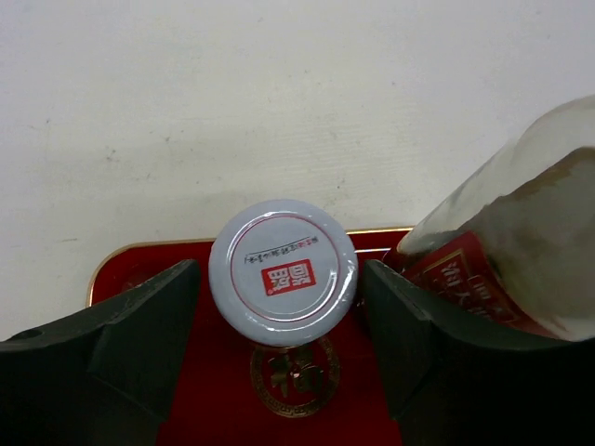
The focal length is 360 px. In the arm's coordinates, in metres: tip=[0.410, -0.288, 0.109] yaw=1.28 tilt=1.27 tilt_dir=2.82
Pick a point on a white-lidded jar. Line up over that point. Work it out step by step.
White-lidded jar: pixel (284, 251)
Spot straight below the gripper: (279, 268)
Offset right in the picture ≈ 0.002 m
Offset up in the picture ≈ 0.007 m
Picture right, in the arm's axes = (cos(yaw), sin(yaw)) = (cos(1.28), sin(1.28)) = (0.287, 0.958)
Picture up, in the arm's axes = (-sin(yaw), cos(yaw)) = (-0.958, 0.287)
Move = offset right · picture right + offset up · picture up = 0.002 · (0.287, 0.958) + 0.007 · (-0.958, 0.287) = (-0.006, 0.004) m
Goal = tip + move = (0.410, -0.288) + (-0.006, 0.004) = (0.404, -0.284) m
Length of the move = √((-0.006)² + 0.004²) = 0.007 m
Lined up before moving (within 0.02 m)? 0.007 < 0.02, so yes
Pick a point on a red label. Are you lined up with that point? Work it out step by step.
Red label: pixel (463, 281)
Spot straight below the gripper: (279, 268)
Offset right in the picture ≈ 0.052 m
Offset up in the picture ≈ -0.016 m
Picture right, in the arm's axes = (cos(yaw), sin(yaw)) = (cos(1.28), sin(1.28)) = (0.287, 0.958)
Picture up, in the arm's axes = (-sin(yaw), cos(yaw)) = (-0.958, 0.287)
Move = offset right · picture right + offset up · picture up = 0.052 · (0.287, 0.958) + (-0.016) · (-0.958, 0.287) = (0.030, 0.045) m
Goal = tip + move = (0.410, -0.288) + (0.030, 0.045) = (0.440, -0.243) m
Length of the move = √(0.030² + 0.045²) = 0.054 m
Lined up (within 0.02 m)? 0.054 ≥ 0.02, so no
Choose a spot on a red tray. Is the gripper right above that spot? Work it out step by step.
Red tray: pixel (139, 269)
Spot straight below the gripper: (279, 268)
Offset right in the picture ≈ -0.084 m
Offset up in the picture ≈ 0.022 m
Picture right, in the arm's axes = (cos(yaw), sin(yaw)) = (cos(1.28), sin(1.28)) = (0.287, 0.958)
Picture up, in the arm's axes = (-sin(yaw), cos(yaw)) = (-0.958, 0.287)
Move = offset right · picture right + offset up · picture up = -0.084 · (0.287, 0.958) + 0.022 · (-0.958, 0.287) = (-0.045, -0.074) m
Goal = tip + move = (0.410, -0.288) + (-0.045, -0.074) = (0.365, -0.362) m
Length of the move = √((-0.045)² + (-0.074)²) = 0.087 m
Lined up (within 0.02 m)? 0.087 ≥ 0.02, so no
